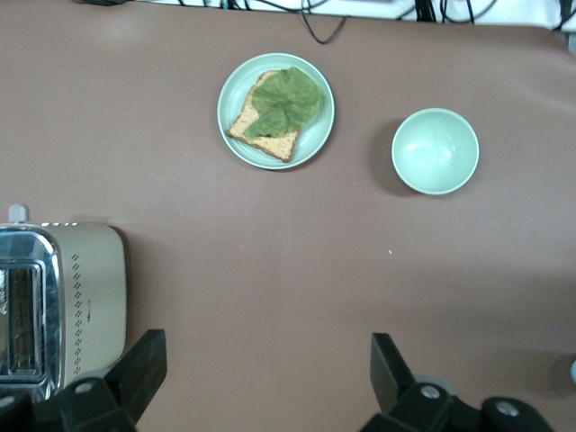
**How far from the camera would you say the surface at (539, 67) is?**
approx. 59.0 centimetres

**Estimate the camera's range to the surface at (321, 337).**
approx. 60.7 centimetres

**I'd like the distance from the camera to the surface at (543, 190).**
approx. 58.7 centimetres

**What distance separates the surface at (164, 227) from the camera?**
approx. 62.6 centimetres

